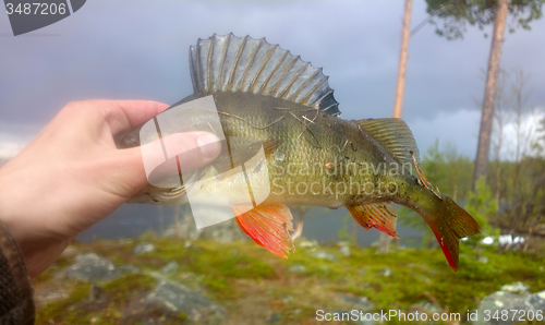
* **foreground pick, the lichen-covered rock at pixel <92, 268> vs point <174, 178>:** point <174, 178>
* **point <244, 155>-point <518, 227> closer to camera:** point <244, 155>
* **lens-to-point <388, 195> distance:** 42 centimeters
